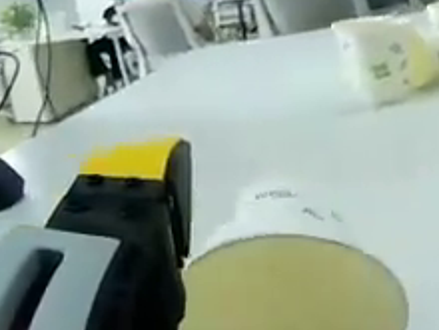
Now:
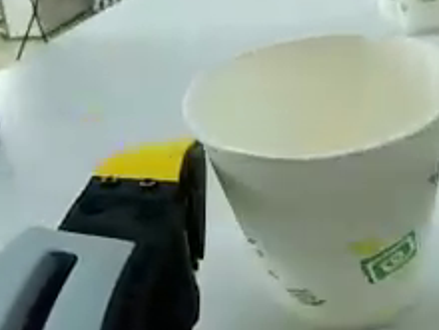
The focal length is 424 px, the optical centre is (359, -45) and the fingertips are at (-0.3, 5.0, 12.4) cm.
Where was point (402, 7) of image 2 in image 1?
[362, 83]
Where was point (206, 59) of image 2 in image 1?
[201, 136]
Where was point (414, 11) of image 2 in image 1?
[372, 87]
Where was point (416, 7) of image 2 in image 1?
[373, 83]
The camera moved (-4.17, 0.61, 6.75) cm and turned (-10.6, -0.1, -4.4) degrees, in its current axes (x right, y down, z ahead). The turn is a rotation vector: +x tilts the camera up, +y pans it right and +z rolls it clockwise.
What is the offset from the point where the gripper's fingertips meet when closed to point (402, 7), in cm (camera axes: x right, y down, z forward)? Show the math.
In image 1: (362, 83)
Lens distortion: small
Without the rotation = (362, 83) rotated by (10.6, 0.1, 4.4) degrees = (356, 1)
Disparity in x = 356 - 402 = -46 px
Pixels from centre = 356 - 359 = -3 px
Depth = (focal length · move right - pixels from centre · move ahead) / disparity = (424 · (-4.17) - (-3) · 6.75) / (-46) = (-1768.08 - (-20.25)) / (-46) = -1747.83 / (-46) = 38.0 cm
Right of the camera = (x - centre x) · depth / focal length = (402 - 359) · 38.0 / 424 = 3.9 cm
Down from the camera = (y - centre y) · depth / focal length = (7 - (-45)) · 38.0 / 424 = 4.7 cm
Offset = (right, down, depth) - fingertips = (3.9, 4.7, 38.0) - (-0.3, 5.0, 12.4) = (4.2, -0.3, 25.6) cm
Between the fingers? no
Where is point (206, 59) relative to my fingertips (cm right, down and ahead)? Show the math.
In image 1: (201, 136)
Lens distortion: too large to triangulate
Depth ≈ 35.4 cm
Right of the camera ≈ -13.6 cm
Down from the camera ≈ 9.2 cm
Offset = (right, down, depth) - fingertips = (-13.6, 9.2, 35.4) - (-0.3, 5.0, 12.4) = (-13.3, 4.2, 23.0) cm
Between the fingers? no
